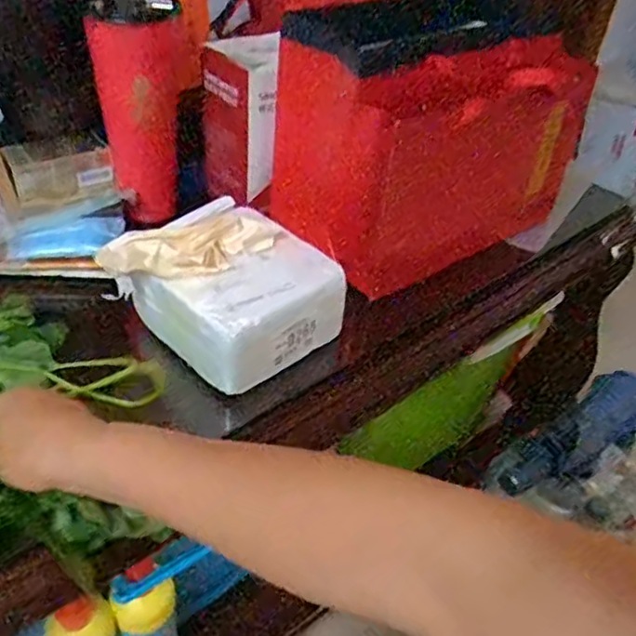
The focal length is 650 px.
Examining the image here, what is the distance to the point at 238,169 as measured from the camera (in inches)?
30.19

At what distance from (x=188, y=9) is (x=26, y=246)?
0.33 meters

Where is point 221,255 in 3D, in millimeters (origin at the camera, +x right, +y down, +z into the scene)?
(-85, -55, 575)

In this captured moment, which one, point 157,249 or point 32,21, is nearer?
point 157,249

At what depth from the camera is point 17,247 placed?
67.7 cm

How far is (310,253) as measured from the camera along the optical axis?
23.93 inches

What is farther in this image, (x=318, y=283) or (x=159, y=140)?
(x=159, y=140)

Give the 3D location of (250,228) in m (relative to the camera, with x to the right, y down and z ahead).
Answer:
(-0.062, -0.082, 0.597)

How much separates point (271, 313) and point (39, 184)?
352 mm

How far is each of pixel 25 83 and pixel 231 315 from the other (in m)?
0.40

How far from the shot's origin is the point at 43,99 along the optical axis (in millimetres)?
713

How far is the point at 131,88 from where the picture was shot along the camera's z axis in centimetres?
69.7

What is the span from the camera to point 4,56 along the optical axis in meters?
0.70

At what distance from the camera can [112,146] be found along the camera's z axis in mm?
722

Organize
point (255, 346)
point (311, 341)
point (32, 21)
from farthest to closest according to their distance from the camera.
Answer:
point (32, 21) > point (311, 341) > point (255, 346)

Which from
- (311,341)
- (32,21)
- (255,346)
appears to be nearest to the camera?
(255,346)

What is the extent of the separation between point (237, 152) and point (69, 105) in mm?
188

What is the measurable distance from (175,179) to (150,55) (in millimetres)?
134

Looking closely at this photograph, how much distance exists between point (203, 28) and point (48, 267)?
34.0 cm

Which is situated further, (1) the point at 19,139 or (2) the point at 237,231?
(1) the point at 19,139

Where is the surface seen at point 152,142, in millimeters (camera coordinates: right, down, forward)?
(-184, -195, 726)

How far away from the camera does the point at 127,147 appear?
720mm

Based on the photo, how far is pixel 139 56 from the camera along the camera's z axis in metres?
0.69
